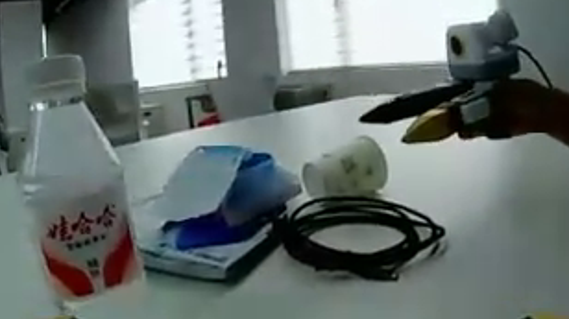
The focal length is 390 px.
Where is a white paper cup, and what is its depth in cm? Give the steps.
Pixel: (351, 170)
Edges: (309, 193), (382, 157)
Span in the image = sqrt((382 - 309)**2 + (193 - 157)**2) = 81 px
True span ~ 9.6 cm
Distance from the camera = focal length * true span / span in the image = 390 * 9.6 / 81 = 46.2 cm
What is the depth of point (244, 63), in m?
3.480
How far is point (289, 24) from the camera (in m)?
3.203
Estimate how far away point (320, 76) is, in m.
3.080
